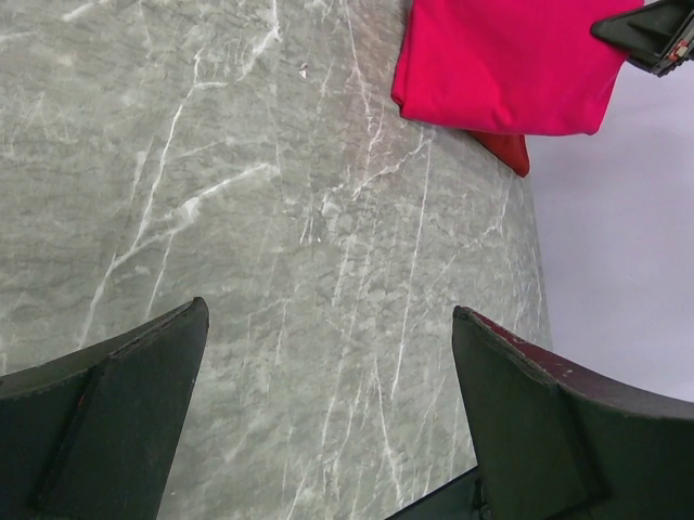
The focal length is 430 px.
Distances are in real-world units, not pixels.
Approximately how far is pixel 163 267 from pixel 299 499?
20.3cm

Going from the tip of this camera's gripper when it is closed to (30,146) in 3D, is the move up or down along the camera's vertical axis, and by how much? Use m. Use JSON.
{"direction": "up", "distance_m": 0.081}

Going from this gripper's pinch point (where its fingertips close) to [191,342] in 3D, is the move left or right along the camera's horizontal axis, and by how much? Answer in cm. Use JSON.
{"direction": "left", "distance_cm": 4.3}

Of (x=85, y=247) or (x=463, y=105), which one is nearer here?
(x=85, y=247)

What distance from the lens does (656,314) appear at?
2.314ft

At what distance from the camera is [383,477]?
0.394 metres

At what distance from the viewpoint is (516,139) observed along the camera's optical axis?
0.722 meters

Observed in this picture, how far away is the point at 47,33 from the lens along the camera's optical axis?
0.795 feet

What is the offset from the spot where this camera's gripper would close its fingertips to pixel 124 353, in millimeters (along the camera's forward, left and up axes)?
(-54, 44, -3)

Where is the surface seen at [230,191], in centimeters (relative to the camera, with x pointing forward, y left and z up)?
(31.8, 8.6, 5.4)

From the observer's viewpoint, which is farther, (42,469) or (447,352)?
(447,352)

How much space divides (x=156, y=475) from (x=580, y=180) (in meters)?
0.870

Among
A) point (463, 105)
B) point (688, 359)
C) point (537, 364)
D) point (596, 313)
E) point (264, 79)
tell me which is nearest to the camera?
point (537, 364)

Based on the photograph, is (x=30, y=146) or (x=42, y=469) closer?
(x=42, y=469)

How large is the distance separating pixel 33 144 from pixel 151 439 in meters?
0.203

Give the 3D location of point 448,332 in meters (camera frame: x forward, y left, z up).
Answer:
(0.516, -0.125, -0.084)

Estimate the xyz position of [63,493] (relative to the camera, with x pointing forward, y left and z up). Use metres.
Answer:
(0.076, 0.051, -0.042)

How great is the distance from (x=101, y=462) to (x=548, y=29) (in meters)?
0.566

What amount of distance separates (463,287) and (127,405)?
0.509 meters

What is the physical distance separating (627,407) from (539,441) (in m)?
0.022

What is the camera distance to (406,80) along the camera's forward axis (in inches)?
19.90

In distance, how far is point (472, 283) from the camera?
0.582 metres

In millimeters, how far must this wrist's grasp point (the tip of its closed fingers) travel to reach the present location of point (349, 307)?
247

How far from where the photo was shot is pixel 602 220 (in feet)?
2.513

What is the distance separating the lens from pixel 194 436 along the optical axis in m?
0.270

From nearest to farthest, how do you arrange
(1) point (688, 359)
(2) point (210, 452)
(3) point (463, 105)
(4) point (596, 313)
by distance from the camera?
(2) point (210, 452)
(3) point (463, 105)
(1) point (688, 359)
(4) point (596, 313)

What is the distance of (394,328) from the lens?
43.9 cm
